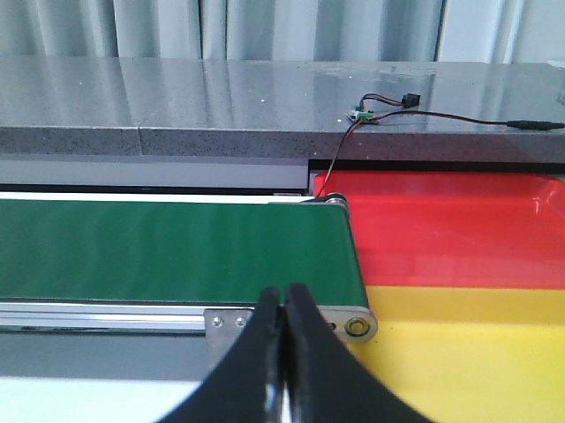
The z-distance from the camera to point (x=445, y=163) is 0.580 metres.
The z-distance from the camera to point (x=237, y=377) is 0.073 metres.
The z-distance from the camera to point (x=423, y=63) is 1.053 metres.
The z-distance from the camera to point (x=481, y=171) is 0.583 metres.
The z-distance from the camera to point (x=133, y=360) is 0.320 metres.
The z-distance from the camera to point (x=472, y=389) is 0.309 metres.
